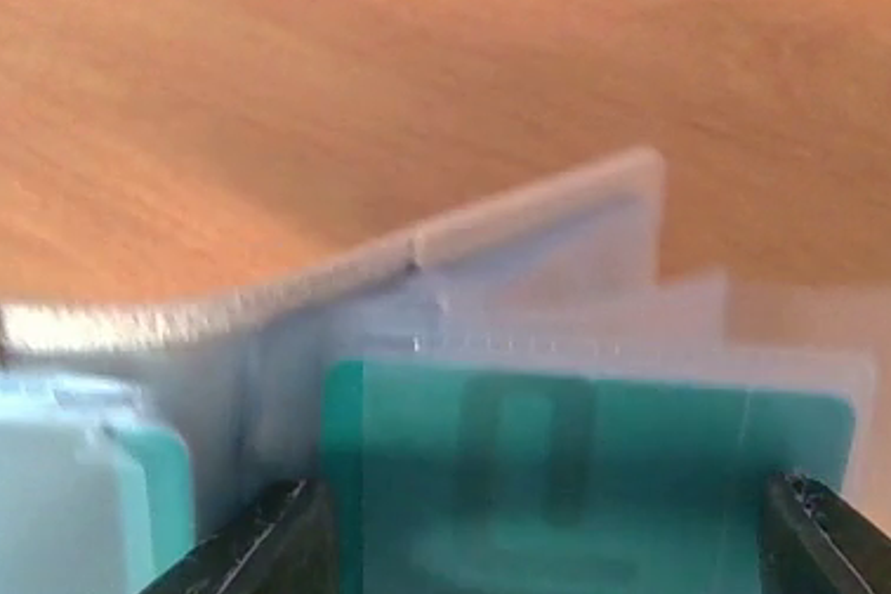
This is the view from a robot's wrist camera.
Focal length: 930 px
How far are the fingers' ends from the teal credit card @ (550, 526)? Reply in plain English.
The gap between the jaw tips and the teal credit card @ (550, 526) is about 0.003 m.

